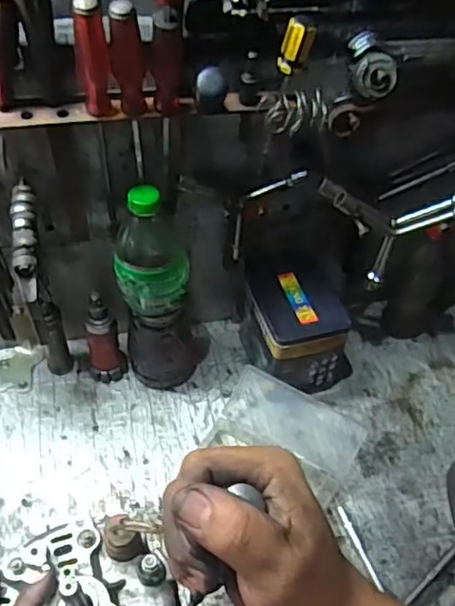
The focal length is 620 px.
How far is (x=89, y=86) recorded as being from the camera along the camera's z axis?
1.715 feet

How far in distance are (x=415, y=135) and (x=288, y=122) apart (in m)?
0.178

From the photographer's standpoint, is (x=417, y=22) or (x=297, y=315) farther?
(x=297, y=315)

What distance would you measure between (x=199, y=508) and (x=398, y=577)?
454 millimetres

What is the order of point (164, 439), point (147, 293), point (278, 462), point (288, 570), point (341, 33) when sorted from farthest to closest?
point (164, 439)
point (147, 293)
point (341, 33)
point (278, 462)
point (288, 570)

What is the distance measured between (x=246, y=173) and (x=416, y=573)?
0.459 m

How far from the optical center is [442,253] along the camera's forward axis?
0.757m

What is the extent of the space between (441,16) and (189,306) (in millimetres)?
436

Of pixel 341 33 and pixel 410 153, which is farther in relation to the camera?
pixel 410 153

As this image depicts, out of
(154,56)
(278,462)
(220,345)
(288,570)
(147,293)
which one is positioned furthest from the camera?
(220,345)

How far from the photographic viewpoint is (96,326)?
72.3 cm

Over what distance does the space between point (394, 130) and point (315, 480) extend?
1.262ft

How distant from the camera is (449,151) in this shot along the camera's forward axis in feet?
2.227

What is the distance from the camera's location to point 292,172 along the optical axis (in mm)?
650

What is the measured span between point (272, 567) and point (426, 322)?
0.627 meters

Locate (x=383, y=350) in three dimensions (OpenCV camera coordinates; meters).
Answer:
(0.211, 0.065, 0.837)

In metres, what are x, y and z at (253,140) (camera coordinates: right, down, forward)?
(0.026, -0.163, 0.641)

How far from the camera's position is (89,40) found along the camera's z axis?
494 millimetres

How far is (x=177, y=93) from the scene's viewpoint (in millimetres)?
547

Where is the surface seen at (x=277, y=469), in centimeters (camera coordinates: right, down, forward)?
(2.6, 8.5, 31.0)

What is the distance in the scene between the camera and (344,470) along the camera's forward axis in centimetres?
71.1

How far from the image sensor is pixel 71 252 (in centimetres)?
71.8

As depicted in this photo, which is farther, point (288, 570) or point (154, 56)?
point (154, 56)
